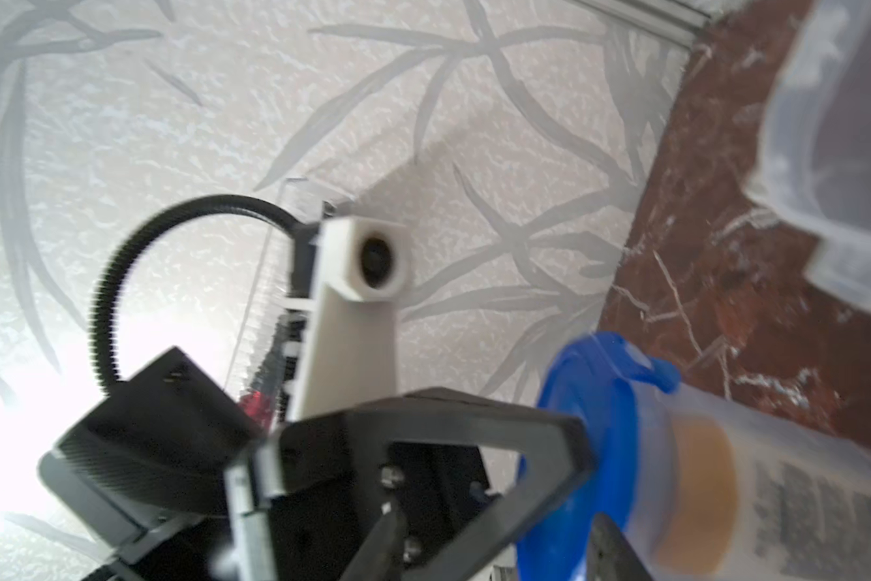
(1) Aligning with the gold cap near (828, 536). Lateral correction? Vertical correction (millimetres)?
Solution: 101 right, 36 down
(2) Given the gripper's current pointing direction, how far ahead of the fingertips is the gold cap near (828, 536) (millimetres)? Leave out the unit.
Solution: 24
